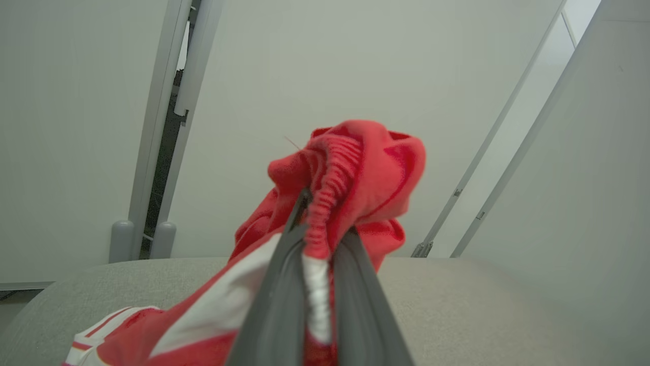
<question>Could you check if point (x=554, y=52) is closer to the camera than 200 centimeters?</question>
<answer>yes</answer>
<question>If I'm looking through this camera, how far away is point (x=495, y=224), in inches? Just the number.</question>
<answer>32.8</answer>
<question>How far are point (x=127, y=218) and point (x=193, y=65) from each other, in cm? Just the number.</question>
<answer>33.8</answer>
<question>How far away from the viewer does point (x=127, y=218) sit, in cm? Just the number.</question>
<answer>50.3</answer>
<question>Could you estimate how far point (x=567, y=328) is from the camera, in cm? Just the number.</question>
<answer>51.2</answer>
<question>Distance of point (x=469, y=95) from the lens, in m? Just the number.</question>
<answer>0.803</answer>
